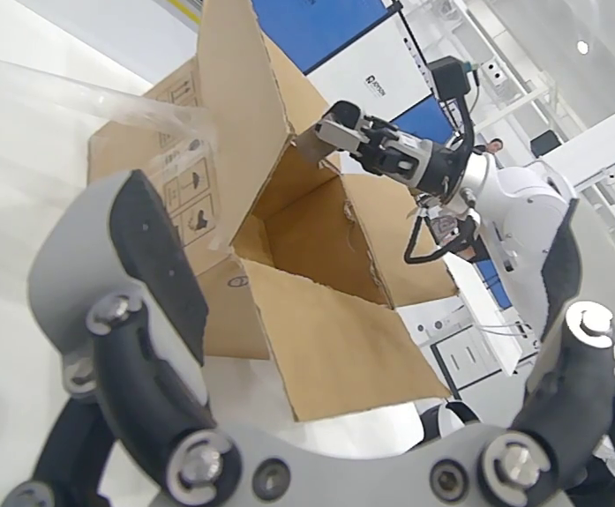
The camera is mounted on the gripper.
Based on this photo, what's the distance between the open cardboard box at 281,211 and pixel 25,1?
about 1.429 m
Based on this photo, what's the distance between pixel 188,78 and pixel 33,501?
about 0.380 m
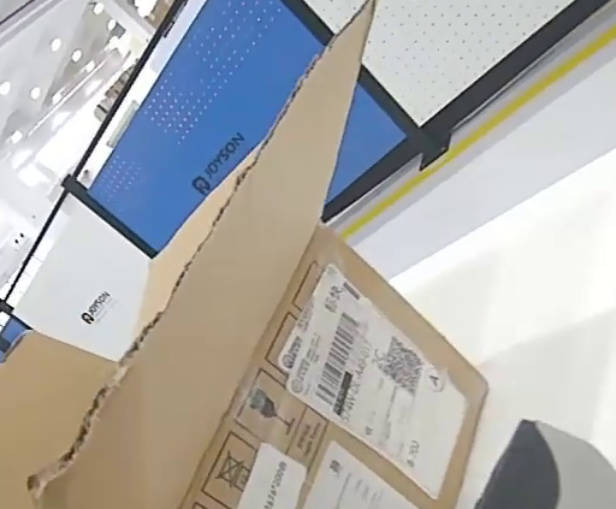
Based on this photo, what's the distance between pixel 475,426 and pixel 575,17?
about 2.269 m
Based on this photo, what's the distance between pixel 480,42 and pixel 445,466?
about 2.314 m
